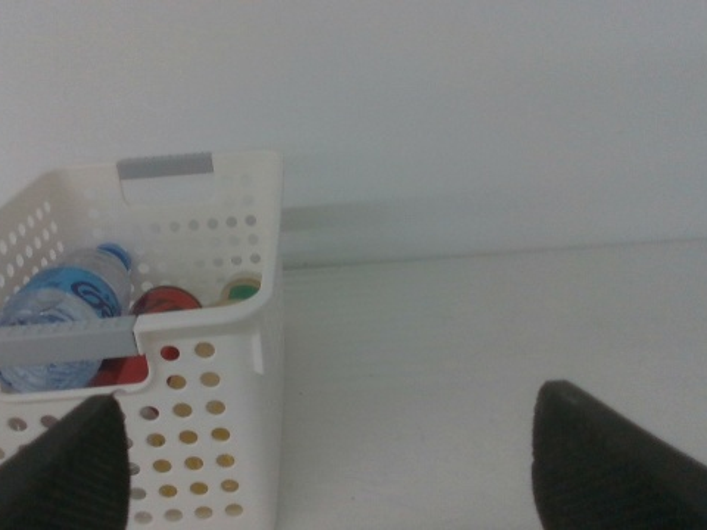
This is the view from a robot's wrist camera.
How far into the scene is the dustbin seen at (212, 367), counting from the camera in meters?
0.268 m

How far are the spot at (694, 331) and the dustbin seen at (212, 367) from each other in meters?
0.379 m

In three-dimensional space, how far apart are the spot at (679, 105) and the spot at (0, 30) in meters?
0.574 m

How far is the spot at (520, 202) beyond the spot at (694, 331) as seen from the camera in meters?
0.131 m

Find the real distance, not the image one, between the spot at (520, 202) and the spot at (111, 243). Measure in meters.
0.366 m

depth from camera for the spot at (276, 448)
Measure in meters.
0.377 m

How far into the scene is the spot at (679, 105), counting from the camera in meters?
0.601 m

